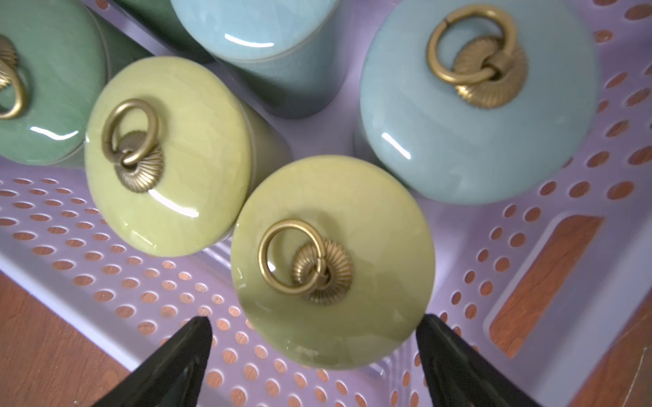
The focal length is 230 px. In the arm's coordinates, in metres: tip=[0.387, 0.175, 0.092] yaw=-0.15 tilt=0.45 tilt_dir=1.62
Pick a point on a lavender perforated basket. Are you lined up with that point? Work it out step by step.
Lavender perforated basket: pixel (125, 295)
Going straight down, the gripper lands at: (318, 330)
Error right in the picture: about -0.108 m
Error up in the picture: about 0.001 m
Picture right, in the arm's axes = (cos(yaw), sin(yaw)) = (cos(-0.15), sin(-0.15)) = (0.989, -0.149)
Picture up, in the arm's axes = (-sin(yaw), cos(yaw)) = (0.149, 0.989)
Move = error right * picture right + error up * picture up = -0.108 * (0.989, -0.149) + 0.001 * (0.149, 0.989) = (-0.107, 0.017) m
New position = tip + move = (0.387, 0.175) + (-0.107, 0.017) = (0.280, 0.192) m
Length of the move = sqrt((-0.107)^2 + 0.017^2) = 0.108 m
Lined up (within 0.02 m)? 0.108 >= 0.02, so no
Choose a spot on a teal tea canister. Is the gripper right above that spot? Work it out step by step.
Teal tea canister: pixel (472, 129)
Going straight down, the gripper lands at: (318, 330)
Error right in the picture: about 0.052 m
Error up in the picture: about 0.074 m
Picture right, in the arm's axes = (cos(yaw), sin(yaw)) = (cos(-0.15), sin(-0.15)) = (0.989, -0.149)
Picture up, in the arm's axes = (-sin(yaw), cos(yaw)) = (0.149, 0.989)
Move = error right * picture right + error up * picture up = 0.052 * (0.989, -0.149) + 0.074 * (0.149, 0.989) = (0.062, 0.065) m
New position = tip + move = (0.387, 0.175) + (0.062, 0.065) = (0.449, 0.240) m
Length of the move = sqrt(0.062^2 + 0.065^2) = 0.090 m
Lined up (within 0.02 m)? 0.090 >= 0.02, so no
